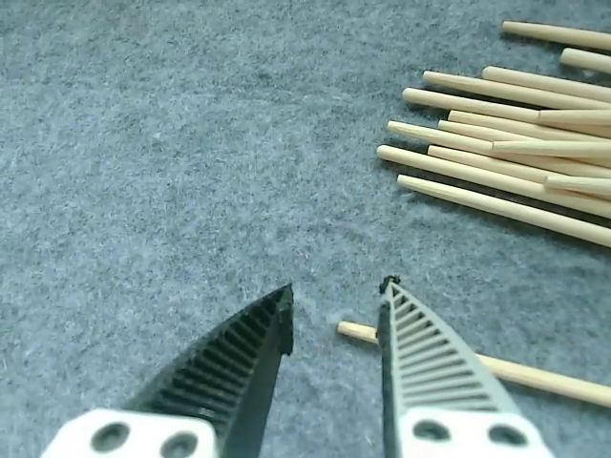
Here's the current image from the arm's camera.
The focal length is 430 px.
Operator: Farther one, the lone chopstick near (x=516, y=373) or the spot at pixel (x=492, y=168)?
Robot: The spot at pixel (x=492, y=168).
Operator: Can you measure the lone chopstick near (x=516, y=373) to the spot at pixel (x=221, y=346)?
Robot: 94 mm.
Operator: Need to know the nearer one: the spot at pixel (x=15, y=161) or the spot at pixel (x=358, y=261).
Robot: The spot at pixel (x=358, y=261).
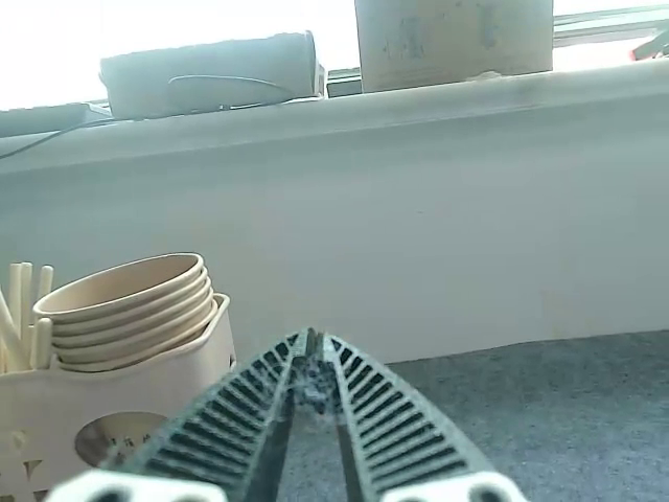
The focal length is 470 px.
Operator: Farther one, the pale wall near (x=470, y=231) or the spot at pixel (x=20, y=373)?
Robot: The pale wall near (x=470, y=231).
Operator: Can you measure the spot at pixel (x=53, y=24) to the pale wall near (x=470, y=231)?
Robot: 717 mm.
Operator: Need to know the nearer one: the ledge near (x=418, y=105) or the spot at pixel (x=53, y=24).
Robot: The ledge near (x=418, y=105).
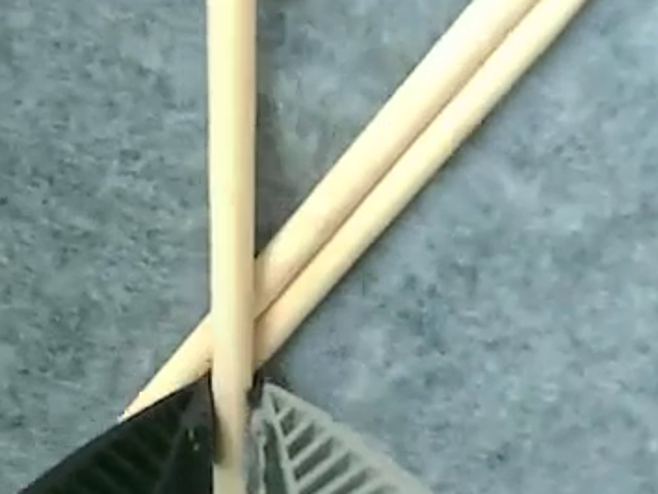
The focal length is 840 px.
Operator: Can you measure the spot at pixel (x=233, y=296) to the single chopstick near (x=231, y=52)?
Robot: 32 mm.
